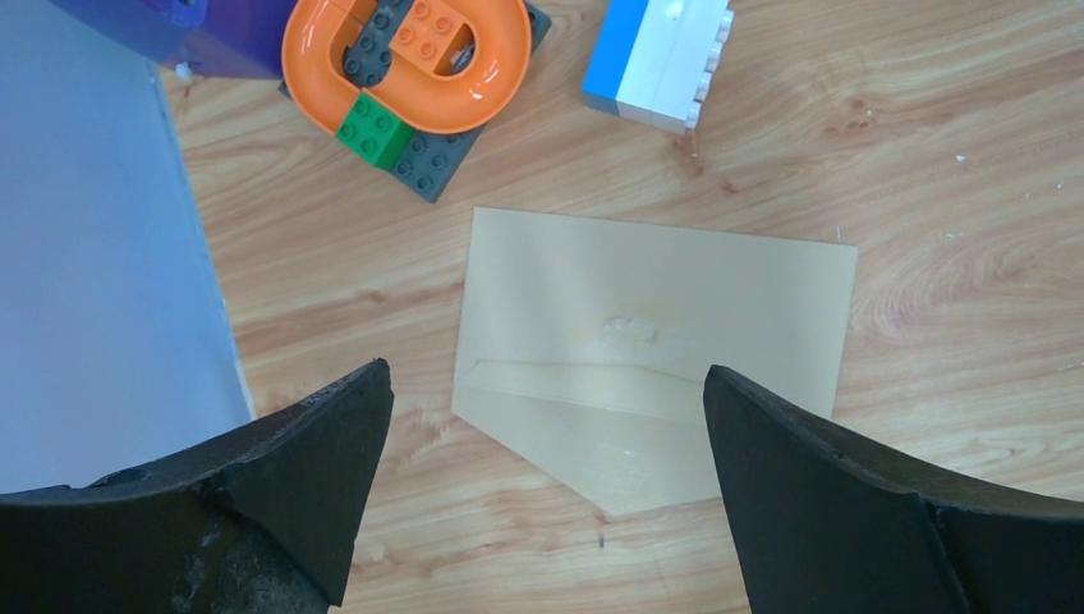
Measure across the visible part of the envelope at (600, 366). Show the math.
Actual size: about 22.0 cm
Edge pixels: (456, 351), (833, 392)
Size in the image = sqrt((833 - 456)^2 + (392 - 351)^2) = 379 px
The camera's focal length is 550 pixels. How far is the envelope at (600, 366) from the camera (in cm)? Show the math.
Depth = focal length * actual size / size in the image = 550 * 22.0 / 379 = 31.9 cm
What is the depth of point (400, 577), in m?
0.366
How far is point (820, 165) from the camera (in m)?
0.298
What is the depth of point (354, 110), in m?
0.316
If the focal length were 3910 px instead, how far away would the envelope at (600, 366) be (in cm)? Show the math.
Depth = focal length * actual size / size in the image = 3910 * 22.0 / 379 = 227.0 cm
